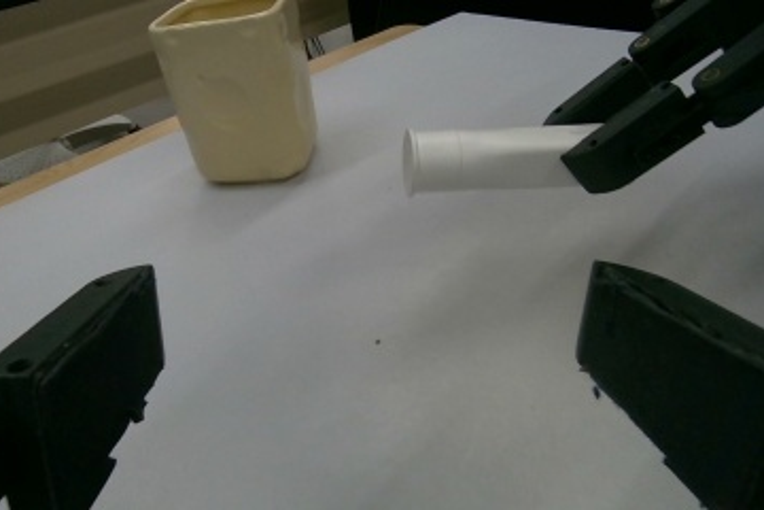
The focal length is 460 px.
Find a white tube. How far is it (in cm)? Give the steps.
Location: (504, 158)
Edges: (501, 129), (503, 187)
Size in pixels = √((503 − 501)² + (187 − 129)²) = 58 px
True size ≈ 2.2 cm
Depth = focal length × true size ÷ size in pixels = 460 × 2.2 ÷ 58 = 17.4 cm
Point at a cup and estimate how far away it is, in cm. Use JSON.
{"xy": [230, 47], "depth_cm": 26.2}
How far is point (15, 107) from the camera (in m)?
1.21
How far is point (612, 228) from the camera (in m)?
0.24
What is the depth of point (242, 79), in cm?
27.5
